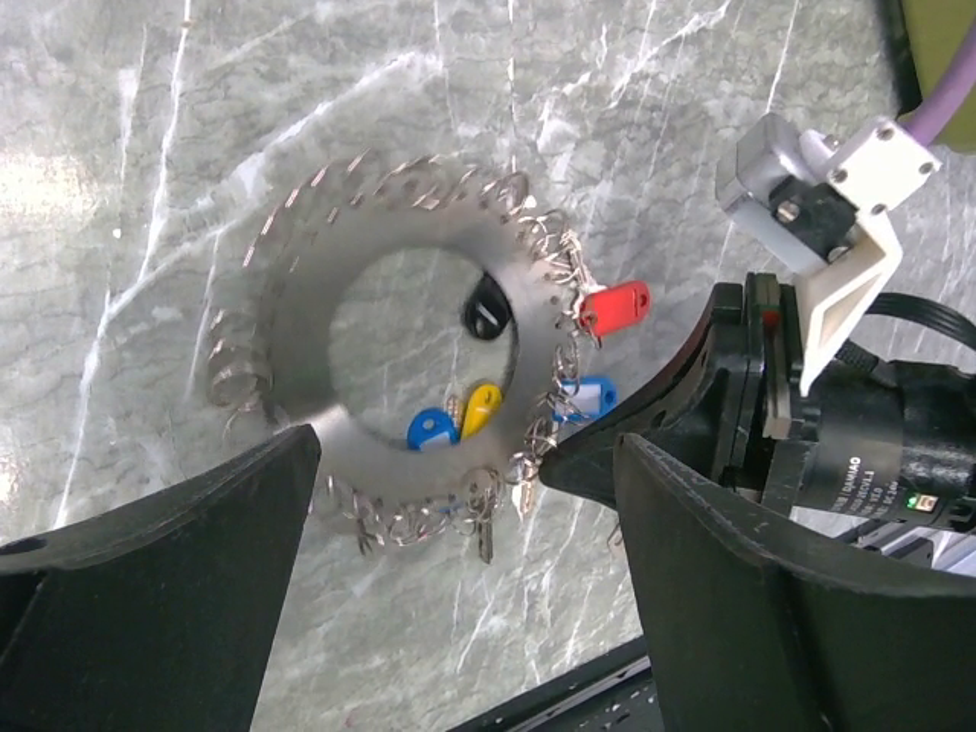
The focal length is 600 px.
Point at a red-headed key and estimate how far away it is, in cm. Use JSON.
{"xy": [615, 308], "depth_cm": 30.1}
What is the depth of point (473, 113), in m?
0.25
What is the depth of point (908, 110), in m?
0.43
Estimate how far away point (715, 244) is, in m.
0.34
